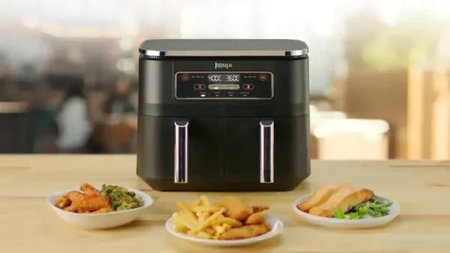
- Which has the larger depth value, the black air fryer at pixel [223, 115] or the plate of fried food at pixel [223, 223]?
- the black air fryer
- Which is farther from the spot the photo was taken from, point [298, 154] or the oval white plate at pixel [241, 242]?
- point [298, 154]
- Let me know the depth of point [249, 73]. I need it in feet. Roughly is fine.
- 9 ft
